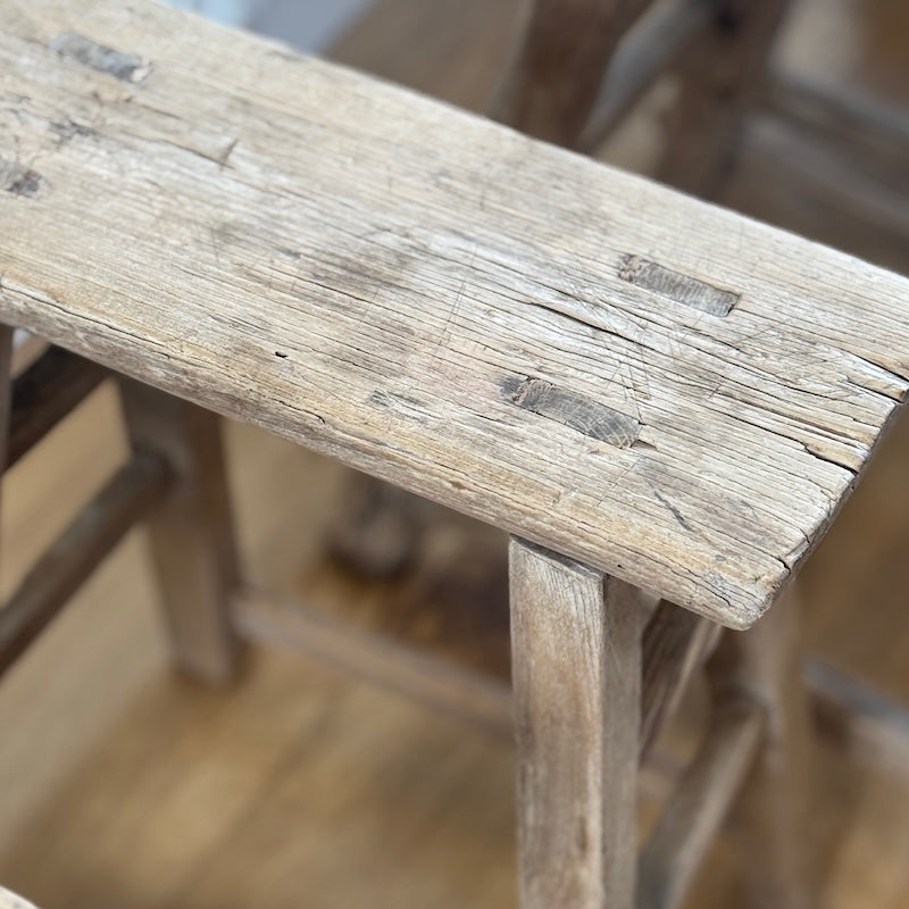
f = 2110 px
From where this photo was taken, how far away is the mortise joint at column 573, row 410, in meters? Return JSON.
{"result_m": 0.722}

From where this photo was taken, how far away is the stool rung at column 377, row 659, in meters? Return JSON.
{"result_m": 1.072}

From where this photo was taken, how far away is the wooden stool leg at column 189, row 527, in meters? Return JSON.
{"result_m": 1.084}

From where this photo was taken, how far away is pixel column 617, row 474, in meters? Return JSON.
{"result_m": 0.709}

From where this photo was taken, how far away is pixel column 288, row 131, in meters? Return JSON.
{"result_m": 0.784}

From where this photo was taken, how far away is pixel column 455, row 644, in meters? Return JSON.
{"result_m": 1.204}

